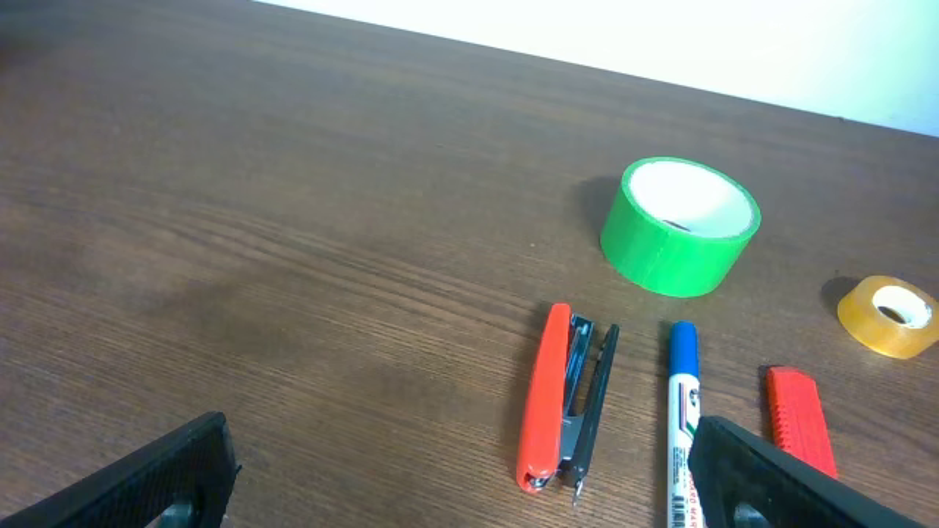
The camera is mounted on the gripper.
(1) left or right to line up w/ the smaller amber tape roll?
Solution: It's right for the smaller amber tape roll.
(2) Is the blue pen on the gripper's right or left side?
Solution: Going by the photo, right.
(3) Along the line the hand is pointing, how far ahead of the fingertips does the blue pen lie?
Solution: Something like 0.135 m.
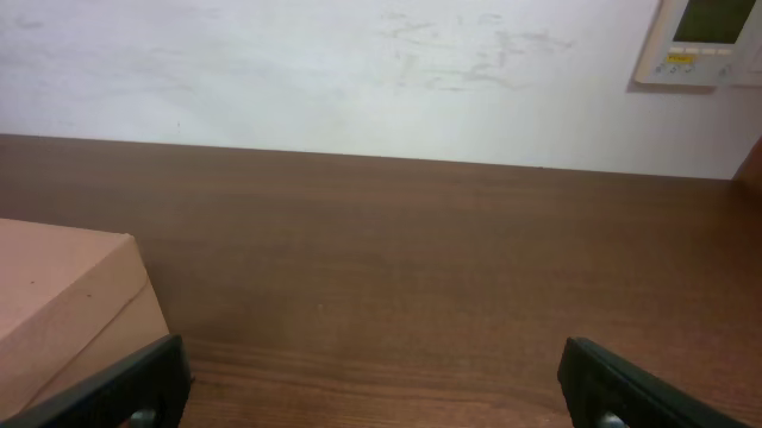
(4) left or right to line up w/ the box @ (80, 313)?
Solution: It's left for the box.
(5) Along the line the hand is pointing, how far ahead of the fingertips does the box lie?
Solution: Something like 0.096 m.
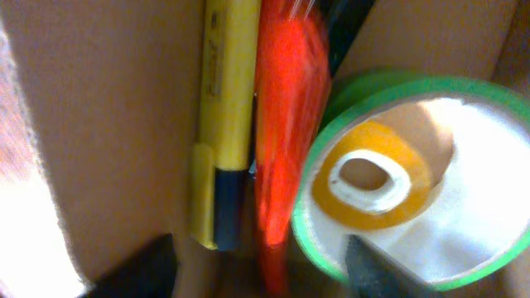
(6) left or right to line up w/ the green tape roll @ (376, 98)?
Solution: It's right for the green tape roll @ (376, 98).
(7) Along the line the hand is pointing, how far ahead of the fingertips does the green tape roll @ (376, 98) lie?
Solution: Something like 0.016 m.
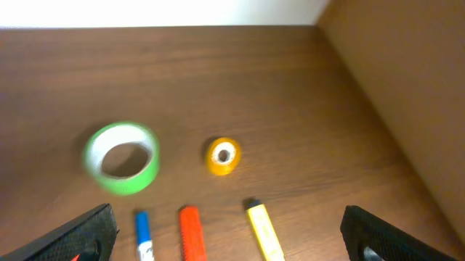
(8) left or right to line up w/ the yellow highlighter?
Solution: It's right for the yellow highlighter.
(9) Along the line the hand is pointing, how far ahead of the fingertips does the yellow highlighter lie?
Solution: Something like 0.169 m.
